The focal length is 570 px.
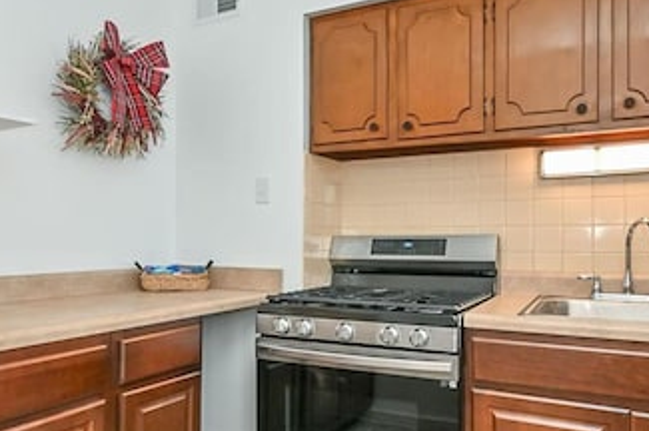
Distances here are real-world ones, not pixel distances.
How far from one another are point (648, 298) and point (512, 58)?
1.03 meters

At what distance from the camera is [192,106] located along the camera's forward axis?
9.47 feet

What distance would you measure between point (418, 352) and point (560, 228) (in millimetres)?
917

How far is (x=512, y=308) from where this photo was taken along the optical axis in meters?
2.01

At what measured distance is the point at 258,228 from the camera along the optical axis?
2682 millimetres

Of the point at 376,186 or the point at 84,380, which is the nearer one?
the point at 84,380

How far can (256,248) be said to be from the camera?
268 cm

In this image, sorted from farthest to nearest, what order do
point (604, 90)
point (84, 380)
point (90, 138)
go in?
1. point (90, 138)
2. point (604, 90)
3. point (84, 380)

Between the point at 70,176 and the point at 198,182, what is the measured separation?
0.61m

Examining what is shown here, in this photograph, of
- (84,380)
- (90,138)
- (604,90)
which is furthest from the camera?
(90,138)

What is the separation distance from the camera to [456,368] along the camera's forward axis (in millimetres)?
1796

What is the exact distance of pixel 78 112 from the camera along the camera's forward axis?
2.41 m

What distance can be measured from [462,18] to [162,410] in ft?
6.00

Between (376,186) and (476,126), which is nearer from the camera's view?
(476,126)

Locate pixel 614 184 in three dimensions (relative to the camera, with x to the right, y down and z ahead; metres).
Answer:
(1.15, -0.12, 2.25)

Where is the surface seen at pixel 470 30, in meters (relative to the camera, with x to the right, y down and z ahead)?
(0.57, -0.72, 2.25)

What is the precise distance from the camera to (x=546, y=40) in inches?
82.9

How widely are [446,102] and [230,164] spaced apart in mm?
1074

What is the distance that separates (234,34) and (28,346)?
1783 millimetres

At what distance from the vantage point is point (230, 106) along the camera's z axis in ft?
9.14

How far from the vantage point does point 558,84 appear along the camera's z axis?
208 centimetres

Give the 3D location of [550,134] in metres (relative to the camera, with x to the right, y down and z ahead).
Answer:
(0.84, -0.30, 2.11)

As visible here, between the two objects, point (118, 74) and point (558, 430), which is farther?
point (118, 74)
